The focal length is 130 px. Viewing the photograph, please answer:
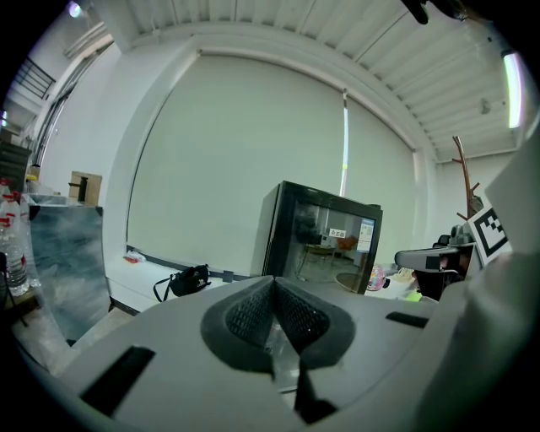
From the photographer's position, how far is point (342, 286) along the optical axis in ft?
1.160

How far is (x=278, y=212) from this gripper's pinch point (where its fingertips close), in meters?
0.210

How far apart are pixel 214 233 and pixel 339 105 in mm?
1766

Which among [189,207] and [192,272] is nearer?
[192,272]

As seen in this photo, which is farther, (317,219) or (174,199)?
(174,199)

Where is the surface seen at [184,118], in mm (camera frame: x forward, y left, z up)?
(761, 700, 759)

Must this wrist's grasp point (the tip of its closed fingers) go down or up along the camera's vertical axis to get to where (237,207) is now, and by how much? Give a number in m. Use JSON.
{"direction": "up", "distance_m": 0.089}

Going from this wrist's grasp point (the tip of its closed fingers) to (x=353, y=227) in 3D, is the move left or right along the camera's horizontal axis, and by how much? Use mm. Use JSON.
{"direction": "right", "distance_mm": 237}

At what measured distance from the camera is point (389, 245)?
1249 mm

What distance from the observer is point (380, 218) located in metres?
0.369

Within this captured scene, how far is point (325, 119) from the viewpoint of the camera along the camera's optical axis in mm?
1009

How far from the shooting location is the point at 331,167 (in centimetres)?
102.5

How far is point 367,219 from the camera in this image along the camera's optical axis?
1.173 feet

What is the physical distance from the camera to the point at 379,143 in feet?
3.859

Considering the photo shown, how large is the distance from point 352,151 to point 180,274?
1.717m

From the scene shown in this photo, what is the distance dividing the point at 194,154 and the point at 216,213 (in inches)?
18.25

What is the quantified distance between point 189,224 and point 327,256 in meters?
0.886

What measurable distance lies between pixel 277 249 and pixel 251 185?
668 mm

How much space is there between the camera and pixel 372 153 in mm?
1143

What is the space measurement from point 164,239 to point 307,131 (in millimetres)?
1439

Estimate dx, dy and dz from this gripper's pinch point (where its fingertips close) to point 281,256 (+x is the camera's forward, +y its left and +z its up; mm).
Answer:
(203, -16, -58)

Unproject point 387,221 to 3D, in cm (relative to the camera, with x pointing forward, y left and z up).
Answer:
(122.0, -139.2, -10.2)

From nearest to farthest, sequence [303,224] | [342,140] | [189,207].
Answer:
1. [303,224]
2. [189,207]
3. [342,140]

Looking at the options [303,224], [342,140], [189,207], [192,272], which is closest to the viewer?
[303,224]

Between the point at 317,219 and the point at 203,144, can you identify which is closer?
the point at 317,219

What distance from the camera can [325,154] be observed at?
3.315ft

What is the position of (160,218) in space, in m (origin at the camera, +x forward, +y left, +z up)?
(0.766, 0.818, -0.038)
